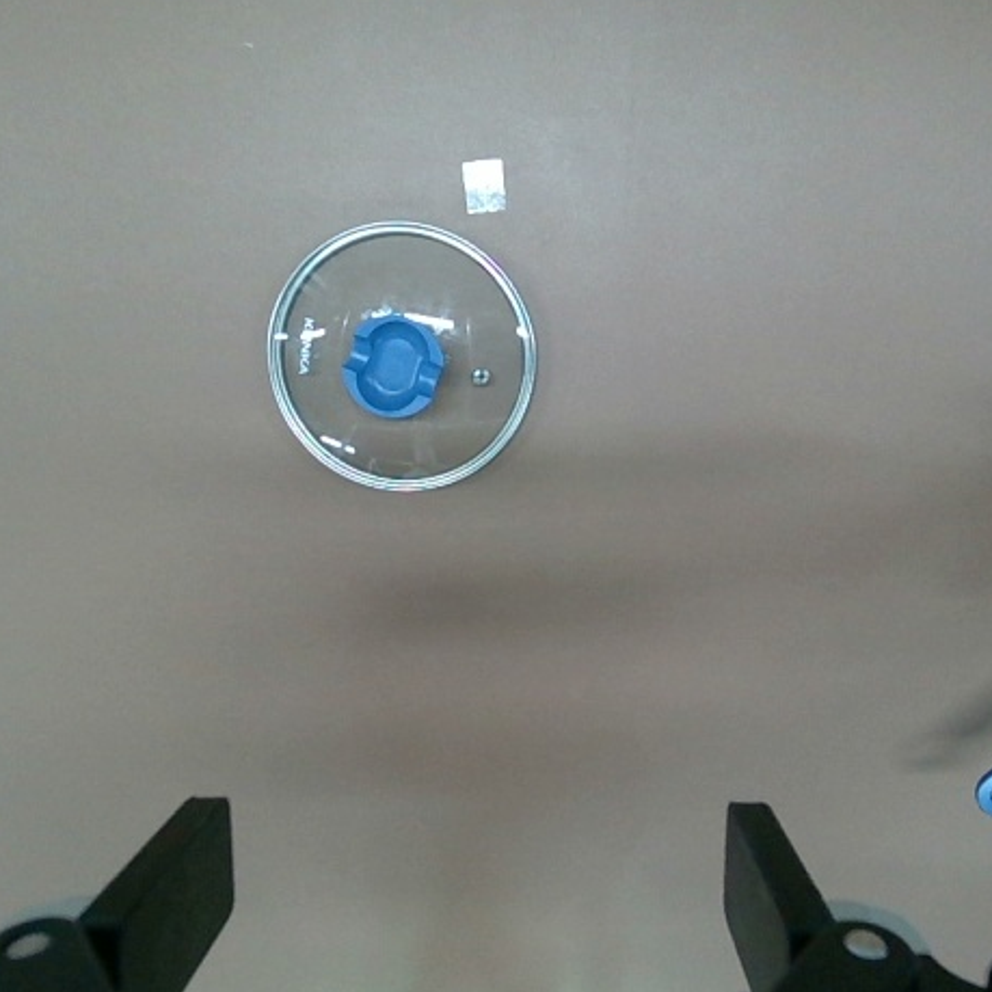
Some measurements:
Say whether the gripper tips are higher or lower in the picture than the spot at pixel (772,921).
higher

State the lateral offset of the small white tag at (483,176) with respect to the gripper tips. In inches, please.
left: 0.9 in

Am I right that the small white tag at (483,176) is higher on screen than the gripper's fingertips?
yes

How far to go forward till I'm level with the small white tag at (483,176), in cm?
37.5 cm

